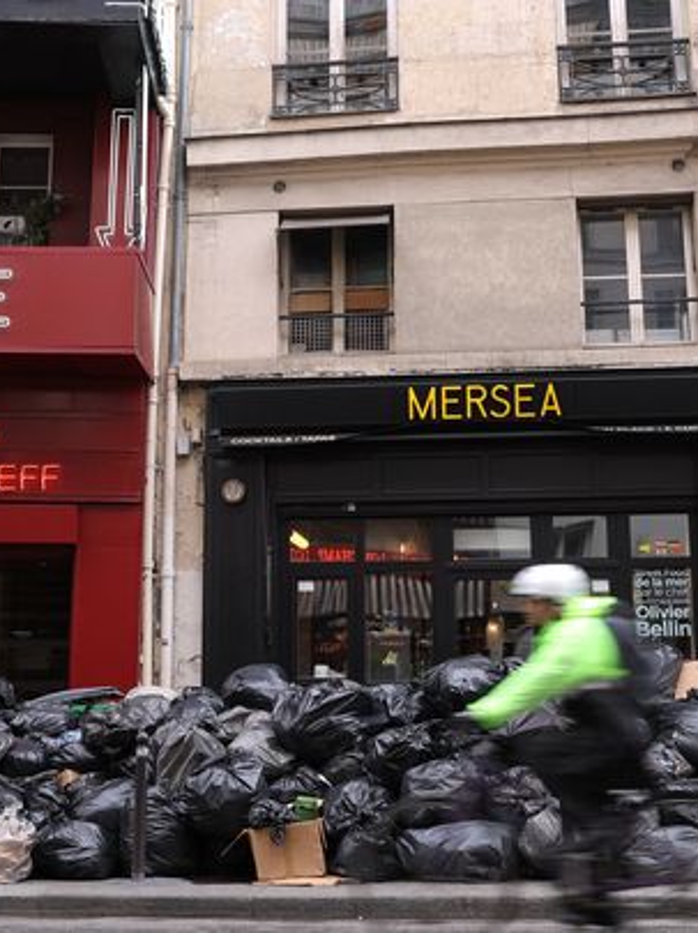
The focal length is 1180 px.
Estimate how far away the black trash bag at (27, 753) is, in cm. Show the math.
Endpoints: (0, 766), (50, 766)
Actual span ≈ 36.9 cm
Span in pixels = 50 − 0 = 50 px
Distance = focal length × actual span ÷ span in pixels = 1180 × 36.9 ÷ 50 = 870.8 cm
